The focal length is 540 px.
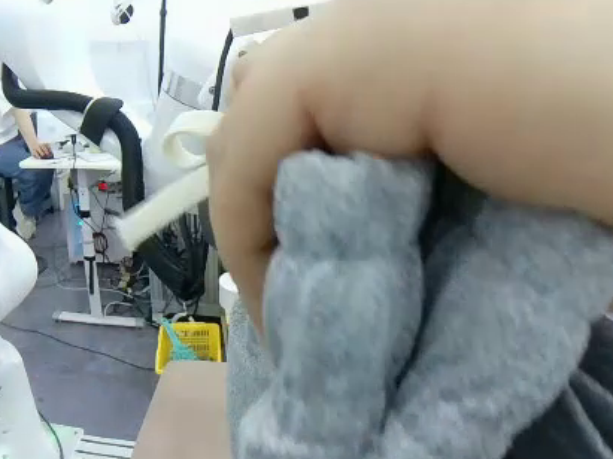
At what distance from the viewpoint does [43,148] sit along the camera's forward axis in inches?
90.50

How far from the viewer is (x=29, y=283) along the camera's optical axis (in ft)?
2.406

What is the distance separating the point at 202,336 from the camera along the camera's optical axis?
2.222 metres

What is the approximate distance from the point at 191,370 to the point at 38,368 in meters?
1.662

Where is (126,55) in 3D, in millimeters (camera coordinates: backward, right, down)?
(-2448, -878, -846)

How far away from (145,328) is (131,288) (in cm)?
28.6

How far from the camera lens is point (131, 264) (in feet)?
9.469

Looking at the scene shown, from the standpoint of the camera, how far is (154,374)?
2.207 meters

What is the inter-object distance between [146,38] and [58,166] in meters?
0.736

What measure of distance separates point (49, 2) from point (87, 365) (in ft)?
6.508

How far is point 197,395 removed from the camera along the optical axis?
808 mm

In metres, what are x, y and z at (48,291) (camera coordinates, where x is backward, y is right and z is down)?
(-2.787, -1.445, 0.320)

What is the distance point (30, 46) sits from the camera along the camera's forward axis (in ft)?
1.738

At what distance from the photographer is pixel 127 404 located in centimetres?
200.3

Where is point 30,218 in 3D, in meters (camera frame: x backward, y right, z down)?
(-2.788, -1.552, -0.086)

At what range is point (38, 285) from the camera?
282.6 centimetres

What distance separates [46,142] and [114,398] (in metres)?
1.185
